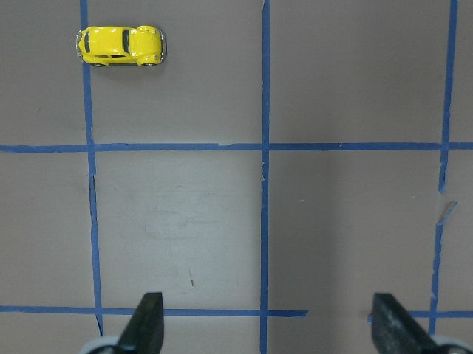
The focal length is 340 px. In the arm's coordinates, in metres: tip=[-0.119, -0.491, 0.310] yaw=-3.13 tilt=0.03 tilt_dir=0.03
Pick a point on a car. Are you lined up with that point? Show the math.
Car: pixel (111, 46)
Going straight down, the gripper lands at: (254, 194)
Offset right in the picture ≈ -0.180 m
Offset up in the picture ≈ 0.195 m
Picture right, in the arm's axes = (cos(yaw), sin(yaw)) = (cos(-3.13), sin(-3.13)) = (-1.000, -0.012)
Picture up, in the arm's axes = (-sin(yaw), cos(yaw)) = (0.012, -1.000)
Move = offset right × picture right + offset up × picture up = -0.180 × (-1.000, -0.012) + 0.195 × (0.012, -1.000) = (0.182, -0.193) m
Target = tip + move = (-0.119, -0.491) + (0.182, -0.193) = (0.063, -0.684) m
Distance to move = √(0.182² + (-0.193)²) = 0.265 m
Lined up (within 0.02 m)? 0.265 ≥ 0.02, so no
